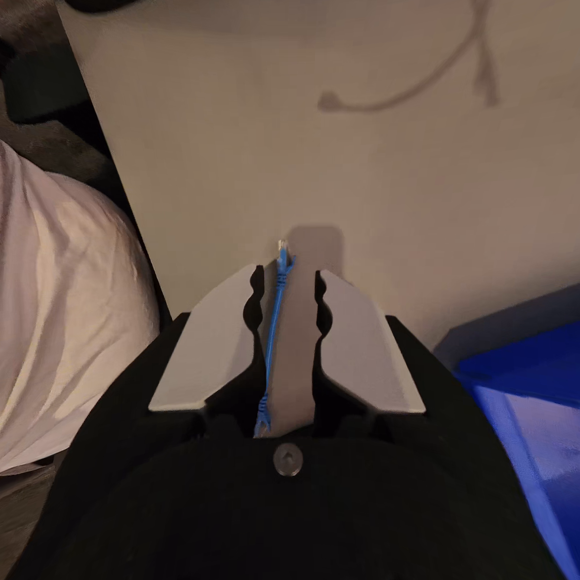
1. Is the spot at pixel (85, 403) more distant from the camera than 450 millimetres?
No
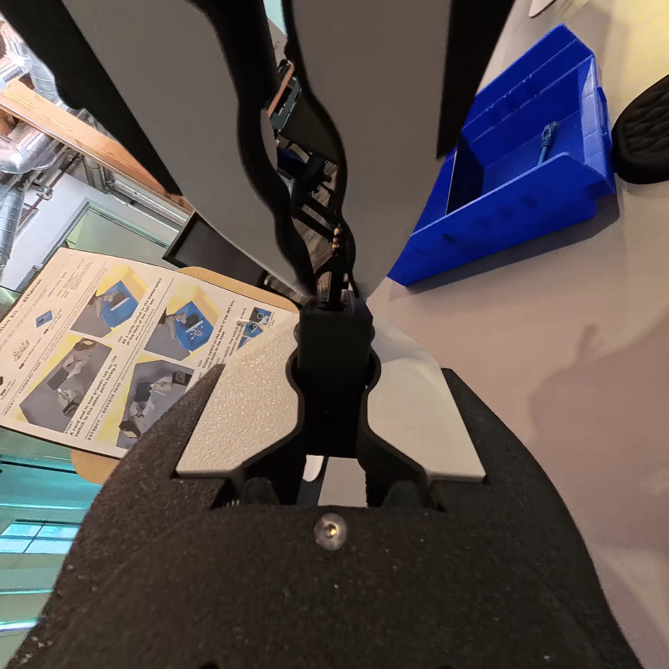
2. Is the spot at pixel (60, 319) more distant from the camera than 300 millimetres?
Yes
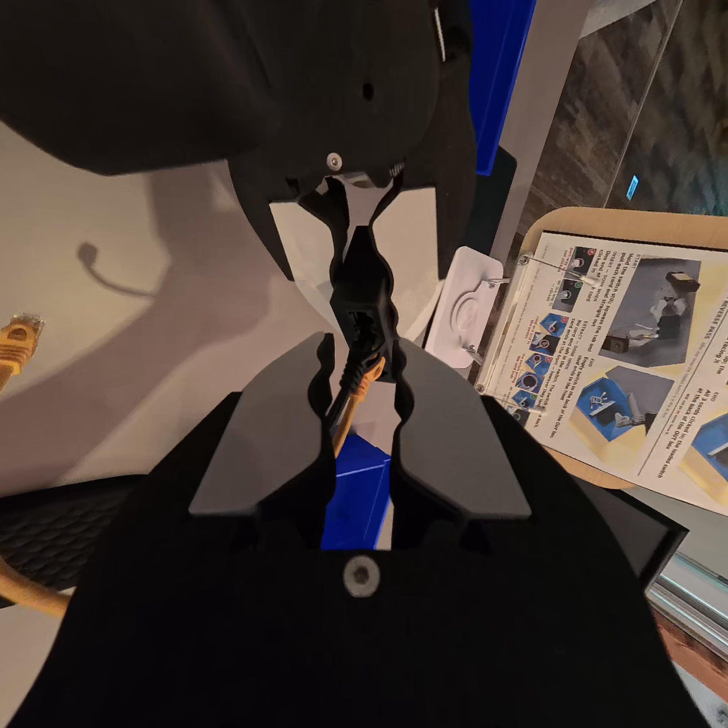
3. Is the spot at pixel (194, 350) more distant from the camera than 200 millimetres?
Yes
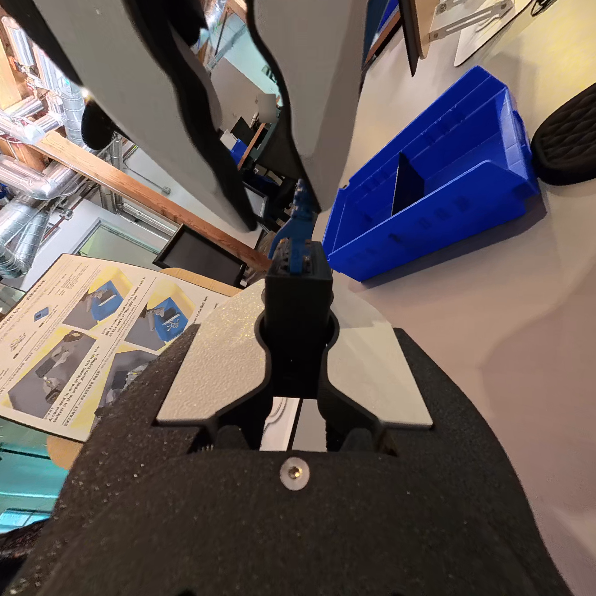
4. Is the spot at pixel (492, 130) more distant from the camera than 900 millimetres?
No
